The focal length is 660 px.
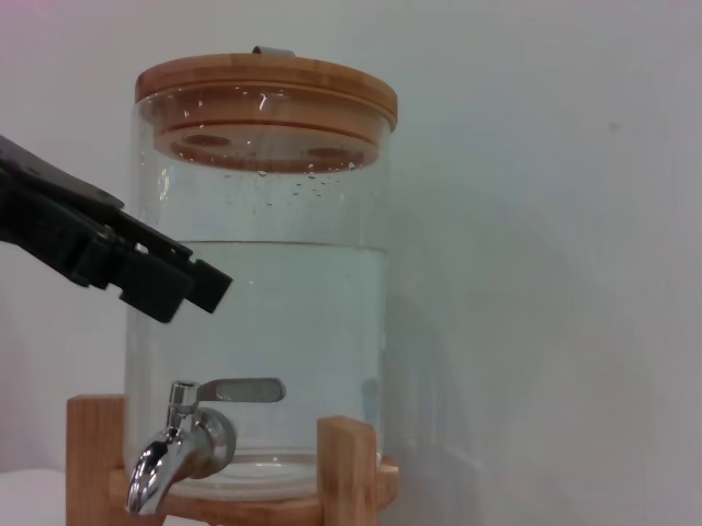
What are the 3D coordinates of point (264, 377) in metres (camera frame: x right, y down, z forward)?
(-0.042, 0.050, 0.299)

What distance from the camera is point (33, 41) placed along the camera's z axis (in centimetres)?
78.0

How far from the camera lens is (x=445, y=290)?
468 millimetres

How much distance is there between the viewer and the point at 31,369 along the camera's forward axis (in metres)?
0.779

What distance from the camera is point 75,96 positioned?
0.729 m

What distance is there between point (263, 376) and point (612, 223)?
22.9 cm

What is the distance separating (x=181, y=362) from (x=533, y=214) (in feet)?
0.787

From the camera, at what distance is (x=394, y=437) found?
0.494 metres

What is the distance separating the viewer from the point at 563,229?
0.422 metres

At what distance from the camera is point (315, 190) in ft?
1.140

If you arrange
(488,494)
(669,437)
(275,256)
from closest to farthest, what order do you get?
(275,256)
(669,437)
(488,494)

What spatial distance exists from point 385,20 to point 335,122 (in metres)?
0.198

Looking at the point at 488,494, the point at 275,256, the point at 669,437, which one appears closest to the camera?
the point at 275,256

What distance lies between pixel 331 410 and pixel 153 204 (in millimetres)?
143

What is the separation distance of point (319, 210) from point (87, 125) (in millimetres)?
471

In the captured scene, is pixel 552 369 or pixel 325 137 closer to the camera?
pixel 325 137

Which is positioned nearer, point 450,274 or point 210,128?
point 210,128

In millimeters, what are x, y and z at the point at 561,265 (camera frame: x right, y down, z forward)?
(128, 0, 422)

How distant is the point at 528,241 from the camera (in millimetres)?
435

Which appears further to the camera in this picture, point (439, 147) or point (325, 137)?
point (439, 147)

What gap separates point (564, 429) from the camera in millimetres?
420

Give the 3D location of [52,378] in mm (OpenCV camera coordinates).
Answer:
(-345, 127, 754)

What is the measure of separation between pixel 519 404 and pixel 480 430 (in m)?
0.034
